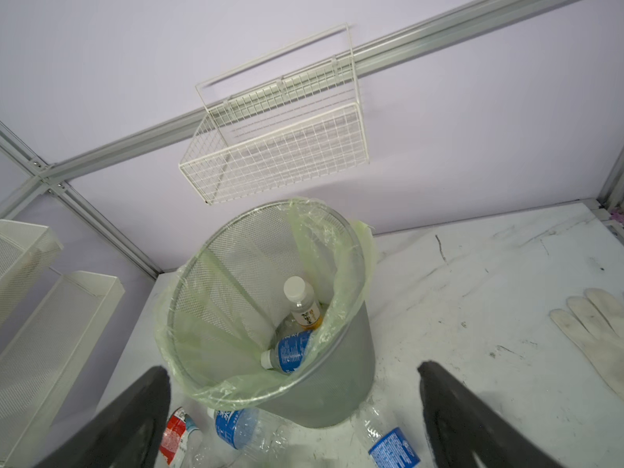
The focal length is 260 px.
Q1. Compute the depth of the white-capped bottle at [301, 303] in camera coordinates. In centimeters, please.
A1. Looks like 46.1 centimetres.

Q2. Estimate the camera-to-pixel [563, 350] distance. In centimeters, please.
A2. Depth: 43.8 centimetres.

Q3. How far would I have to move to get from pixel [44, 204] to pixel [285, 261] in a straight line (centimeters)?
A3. 62.0 centimetres or so.

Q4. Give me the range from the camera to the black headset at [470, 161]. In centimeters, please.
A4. There isn't a black headset in this view.

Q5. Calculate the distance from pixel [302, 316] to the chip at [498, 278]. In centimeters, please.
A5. I'd need a view that shows the chip, and this one doesn't.

